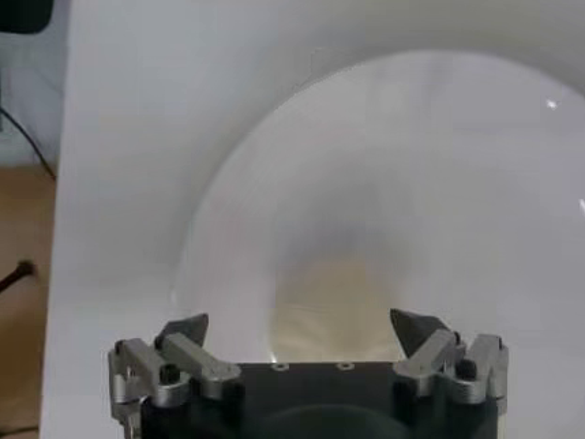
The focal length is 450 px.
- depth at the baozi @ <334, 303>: 279 mm
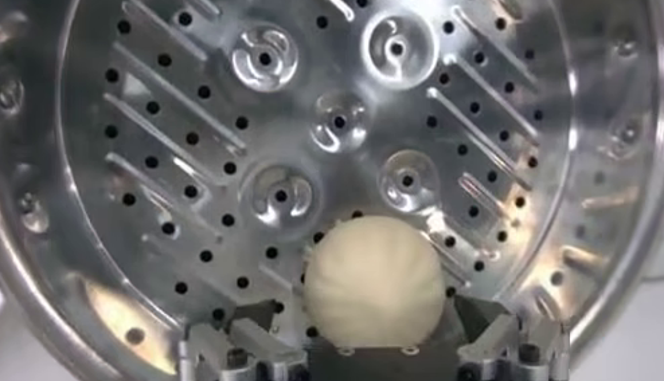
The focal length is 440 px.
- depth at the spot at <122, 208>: 232 mm
